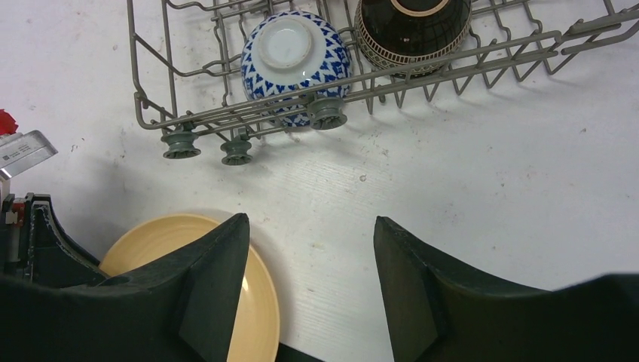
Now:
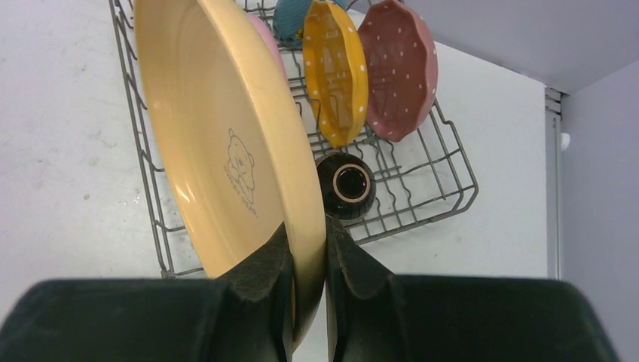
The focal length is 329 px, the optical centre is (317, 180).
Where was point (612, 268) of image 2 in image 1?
out of view
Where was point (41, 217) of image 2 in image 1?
[77, 70]
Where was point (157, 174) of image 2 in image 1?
[182, 21]
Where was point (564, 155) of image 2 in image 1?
out of view
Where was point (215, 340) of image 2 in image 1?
on the gripper
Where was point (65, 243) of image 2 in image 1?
[94, 97]
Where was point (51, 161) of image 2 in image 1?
[88, 15]
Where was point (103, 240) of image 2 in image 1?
[127, 94]
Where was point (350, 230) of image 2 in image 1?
[427, 85]
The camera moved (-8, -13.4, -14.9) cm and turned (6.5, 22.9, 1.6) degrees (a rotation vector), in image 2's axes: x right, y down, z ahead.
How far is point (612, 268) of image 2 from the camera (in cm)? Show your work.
In image 1: out of view, so can't triangulate
Depth by eye ≈ 54.2 cm
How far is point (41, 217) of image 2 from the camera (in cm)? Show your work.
In image 1: (77, 70)
Lens distortion: small
Without the rotation = (77, 70) rotated by (-6.5, -22.9, -1.6) degrees = (-214, 75)
Disparity in x = -214 - 41 = -255 px
Pixels from centre = -214 - 317 = -531 px
Depth = (focal length × move right - pixels from centre × move ahead) / disparity = (329 × (-8) - (-531) × (-14.9)) / (-255) = (-2632 - 7911.9) / (-255) = -10543.9 / (-255) = 41.3 cm
